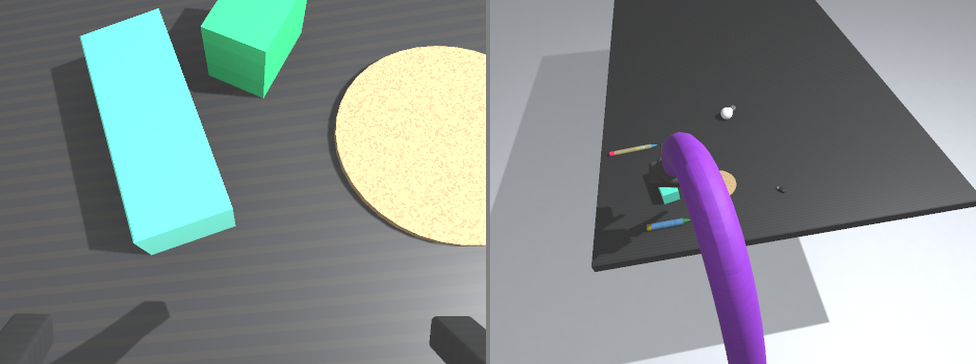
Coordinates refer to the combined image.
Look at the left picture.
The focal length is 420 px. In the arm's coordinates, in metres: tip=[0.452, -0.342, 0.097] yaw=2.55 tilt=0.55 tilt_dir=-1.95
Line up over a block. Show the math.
Block: pixel (155, 135)
Spot straight below the gripper: (245, 325)
Offset right in the image ≈ -0.037 m
Offset up in the image ≈ 0.079 m
Image right, in the arm's axes = (cos(yaw), sin(yaw)) = (cos(2.55), sin(2.55)) = (-0.830, 0.558)
Image up, in the arm's axes = (-sin(yaw), cos(yaw)) = (-0.558, -0.830)
Move = offset right × image right + offset up × image up = -0.037 × (-0.830, 0.558) + 0.079 × (-0.558, -0.830) = (-0.013, -0.086) m
Goal = tip + move = (0.452, -0.342) + (-0.013, -0.086) = (0.439, -0.428) m
Length of the move = √((-0.013)² + (-0.086)²) = 0.087 m
Already lined up (within 0.02 m)? 0.087 ≥ 0.02, so no
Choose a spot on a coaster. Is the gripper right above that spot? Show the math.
Coaster: pixel (436, 143)
Spot straight below the gripper: (245, 325)
Offset right in the image ≈ 0.092 m
Offset up in the image ≈ 0.081 m
Image right, in the arm's axes = (cos(yaw), sin(yaw)) = (cos(2.55), sin(2.55)) = (-0.830, 0.558)
Image up, in the arm's axes = (-sin(yaw), cos(yaw)) = (-0.558, -0.830)
Move = offset right × image right + offset up × image up = 0.092 × (-0.830, 0.558) + 0.081 × (-0.558, -0.830) = (-0.122, -0.016) m
Goal = tip + move = (0.452, -0.342) + (-0.122, -0.016) = (0.330, -0.358) m
Length of the move = √((-0.122)² + (-0.016)²) = 0.123 m
Lined up (within 0.02 m)? 0.123 ≥ 0.02, so no
